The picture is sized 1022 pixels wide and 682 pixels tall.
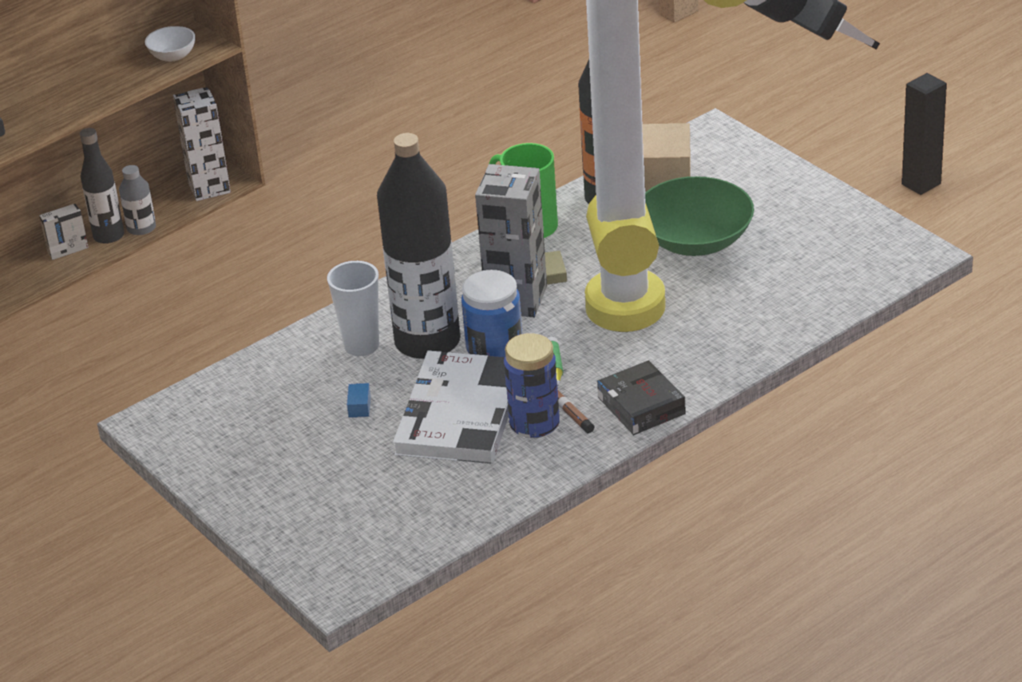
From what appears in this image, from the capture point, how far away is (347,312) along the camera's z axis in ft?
10.102

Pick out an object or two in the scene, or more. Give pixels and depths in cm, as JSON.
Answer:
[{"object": "jar", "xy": [532, 386], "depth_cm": 291.9}, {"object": "block", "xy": [358, 400], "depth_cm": 302.4}]

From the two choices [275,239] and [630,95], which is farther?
[275,239]

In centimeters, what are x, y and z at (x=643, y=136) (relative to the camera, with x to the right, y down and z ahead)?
(18.8, -29.0, 339.2)

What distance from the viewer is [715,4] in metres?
2.780

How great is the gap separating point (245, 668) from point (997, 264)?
1.582m

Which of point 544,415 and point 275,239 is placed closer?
point 544,415

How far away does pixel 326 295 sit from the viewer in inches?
172.23

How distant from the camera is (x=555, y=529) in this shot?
384.2 centimetres

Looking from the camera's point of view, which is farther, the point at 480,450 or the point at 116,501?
the point at 116,501

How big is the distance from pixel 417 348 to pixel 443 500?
0.281 meters

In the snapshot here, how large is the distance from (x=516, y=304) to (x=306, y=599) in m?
0.509

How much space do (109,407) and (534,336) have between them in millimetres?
1425

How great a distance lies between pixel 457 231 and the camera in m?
4.509

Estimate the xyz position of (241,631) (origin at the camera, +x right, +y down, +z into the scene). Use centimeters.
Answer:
(-41.6, 44.8, 370.4)

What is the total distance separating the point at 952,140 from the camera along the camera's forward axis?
4644 mm

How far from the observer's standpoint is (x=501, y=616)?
3694mm

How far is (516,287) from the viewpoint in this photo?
306.2 centimetres
